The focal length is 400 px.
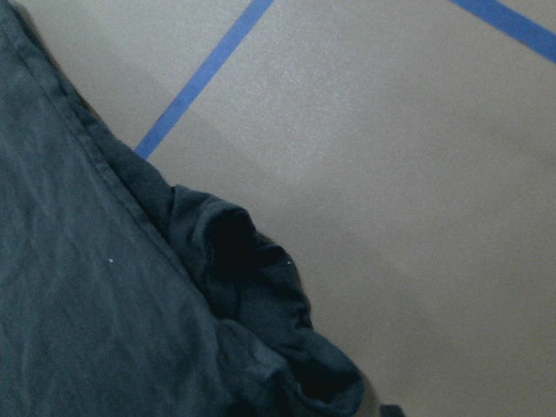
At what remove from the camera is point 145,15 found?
227mm

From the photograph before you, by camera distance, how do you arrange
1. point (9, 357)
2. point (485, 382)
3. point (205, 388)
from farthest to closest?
point (9, 357) → point (205, 388) → point (485, 382)

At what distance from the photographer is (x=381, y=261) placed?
167 millimetres

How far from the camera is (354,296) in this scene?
16.8 cm

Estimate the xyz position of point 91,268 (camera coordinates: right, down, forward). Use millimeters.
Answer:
(-91, 30, 195)

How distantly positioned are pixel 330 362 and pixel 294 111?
11.2 centimetres

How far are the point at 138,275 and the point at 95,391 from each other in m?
0.06

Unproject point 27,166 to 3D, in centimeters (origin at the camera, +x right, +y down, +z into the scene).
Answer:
(-13.3, -2.2, 21.1)

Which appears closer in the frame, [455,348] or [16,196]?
[455,348]

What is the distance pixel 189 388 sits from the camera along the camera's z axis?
0.17 m

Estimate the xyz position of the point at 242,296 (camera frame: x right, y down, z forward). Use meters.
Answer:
(-0.016, 0.040, 0.178)

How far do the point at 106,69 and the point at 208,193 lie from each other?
11.2 cm

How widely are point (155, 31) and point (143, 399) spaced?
0.622 feet

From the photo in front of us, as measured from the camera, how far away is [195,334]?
0.17 metres

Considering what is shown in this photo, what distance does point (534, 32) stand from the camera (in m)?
0.16

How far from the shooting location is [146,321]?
18.4 cm

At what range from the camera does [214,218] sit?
0.17m

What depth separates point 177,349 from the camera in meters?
0.18

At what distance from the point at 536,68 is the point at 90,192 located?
20.0 centimetres

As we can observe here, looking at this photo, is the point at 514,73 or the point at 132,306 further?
the point at 132,306

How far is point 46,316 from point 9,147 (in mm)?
94

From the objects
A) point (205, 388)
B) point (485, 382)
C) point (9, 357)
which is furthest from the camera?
point (9, 357)

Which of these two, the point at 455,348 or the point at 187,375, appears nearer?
the point at 455,348
